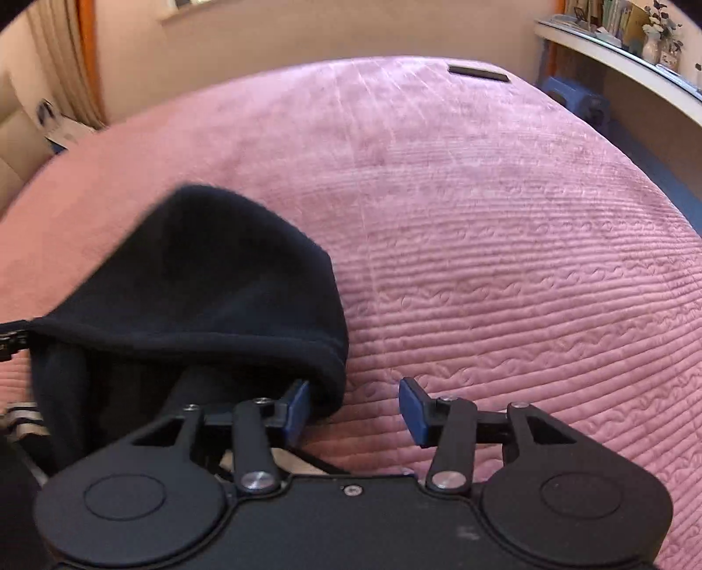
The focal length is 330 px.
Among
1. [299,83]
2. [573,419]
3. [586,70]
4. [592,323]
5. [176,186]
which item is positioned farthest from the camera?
[586,70]

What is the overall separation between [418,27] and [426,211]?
1482mm

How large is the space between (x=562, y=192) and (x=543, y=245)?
123 millimetres

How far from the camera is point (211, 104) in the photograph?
0.658 m

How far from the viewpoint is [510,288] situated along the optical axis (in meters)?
0.259

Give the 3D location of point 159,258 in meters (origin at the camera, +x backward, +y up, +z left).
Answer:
(-0.215, 0.037, 0.153)

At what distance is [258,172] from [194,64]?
1449mm

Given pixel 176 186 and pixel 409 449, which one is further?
pixel 176 186

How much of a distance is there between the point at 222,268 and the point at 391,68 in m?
0.801

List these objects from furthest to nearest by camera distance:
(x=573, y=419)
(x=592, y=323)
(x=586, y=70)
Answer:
(x=586, y=70) → (x=592, y=323) → (x=573, y=419)

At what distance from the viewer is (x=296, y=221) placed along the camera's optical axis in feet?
1.079

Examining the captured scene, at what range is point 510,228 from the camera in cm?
30.2

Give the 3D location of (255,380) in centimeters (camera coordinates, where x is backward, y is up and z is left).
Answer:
(-16.6, -4.0, 5.6)

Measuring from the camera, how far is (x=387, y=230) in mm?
309

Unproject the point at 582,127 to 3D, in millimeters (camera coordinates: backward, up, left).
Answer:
(-481, 370, -462)

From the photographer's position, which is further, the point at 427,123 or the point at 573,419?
the point at 427,123

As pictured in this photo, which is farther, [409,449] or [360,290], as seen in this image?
[360,290]

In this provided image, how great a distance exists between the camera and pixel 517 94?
1.888 ft

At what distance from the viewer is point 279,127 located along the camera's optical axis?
489mm

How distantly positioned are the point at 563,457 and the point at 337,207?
31.9cm

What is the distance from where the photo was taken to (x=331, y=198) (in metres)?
0.347

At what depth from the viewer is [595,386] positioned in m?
0.199

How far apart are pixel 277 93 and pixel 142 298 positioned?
64.2cm
